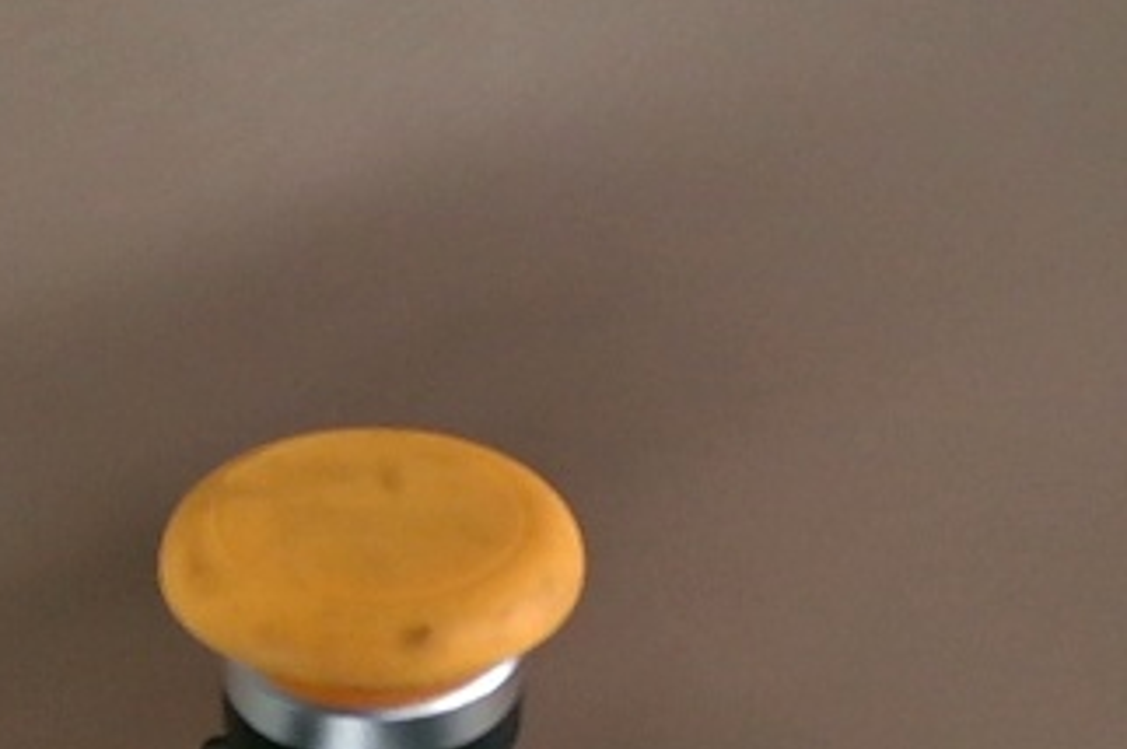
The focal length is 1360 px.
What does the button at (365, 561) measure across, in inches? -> 1.6 inches
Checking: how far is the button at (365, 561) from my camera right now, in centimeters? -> 12.4 centimeters
